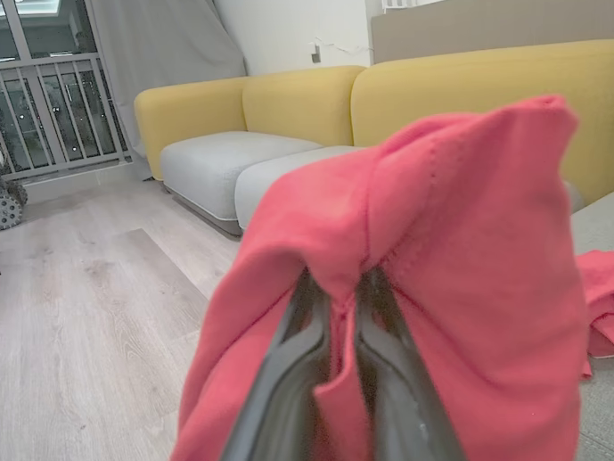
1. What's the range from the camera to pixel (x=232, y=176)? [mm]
1829 mm
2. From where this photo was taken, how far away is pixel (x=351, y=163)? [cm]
10.0 cm
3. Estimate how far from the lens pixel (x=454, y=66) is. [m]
1.434 m
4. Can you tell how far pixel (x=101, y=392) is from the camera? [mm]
1139 mm
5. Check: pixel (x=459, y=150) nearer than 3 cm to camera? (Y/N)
N
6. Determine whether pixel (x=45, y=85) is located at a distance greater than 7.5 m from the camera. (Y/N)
N
